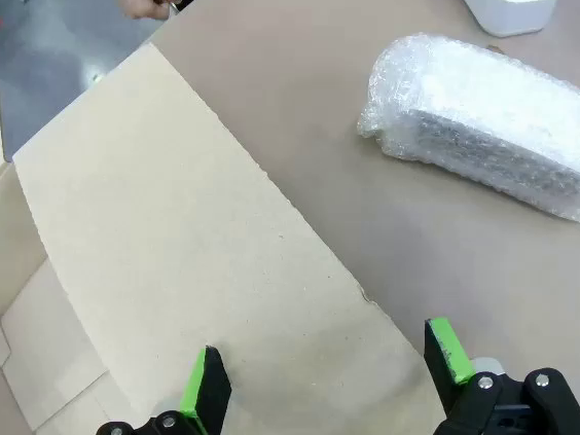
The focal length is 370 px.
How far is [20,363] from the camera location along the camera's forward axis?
29.3 cm

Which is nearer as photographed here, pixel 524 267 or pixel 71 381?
pixel 524 267

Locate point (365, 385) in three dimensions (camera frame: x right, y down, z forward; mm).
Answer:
(26, 59, 120)

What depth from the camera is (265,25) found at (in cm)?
28.7

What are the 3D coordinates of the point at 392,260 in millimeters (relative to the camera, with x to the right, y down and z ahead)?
(68, 28, 240)

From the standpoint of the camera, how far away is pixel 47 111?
1516 mm

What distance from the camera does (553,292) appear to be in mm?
211

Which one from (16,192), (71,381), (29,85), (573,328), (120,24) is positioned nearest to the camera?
(573,328)

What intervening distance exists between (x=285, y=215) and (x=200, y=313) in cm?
5.3

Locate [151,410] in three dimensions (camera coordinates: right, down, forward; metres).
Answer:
(-0.063, 0.087, 0.146)

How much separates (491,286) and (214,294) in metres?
0.18

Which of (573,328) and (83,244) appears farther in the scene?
(573,328)

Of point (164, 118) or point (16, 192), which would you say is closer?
point (164, 118)

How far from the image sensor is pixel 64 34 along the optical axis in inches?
62.93

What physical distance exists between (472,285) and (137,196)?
8.25 inches

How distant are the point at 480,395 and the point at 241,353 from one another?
0.09 meters

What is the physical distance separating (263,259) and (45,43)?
7.418 feet

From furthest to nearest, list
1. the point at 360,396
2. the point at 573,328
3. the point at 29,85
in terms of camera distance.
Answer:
the point at 29,85, the point at 573,328, the point at 360,396

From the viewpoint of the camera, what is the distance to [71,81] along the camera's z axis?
4.946 feet

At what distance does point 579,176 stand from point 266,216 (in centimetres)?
16.2

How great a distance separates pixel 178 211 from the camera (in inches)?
6.08

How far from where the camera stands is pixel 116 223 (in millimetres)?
162

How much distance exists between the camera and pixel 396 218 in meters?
0.24
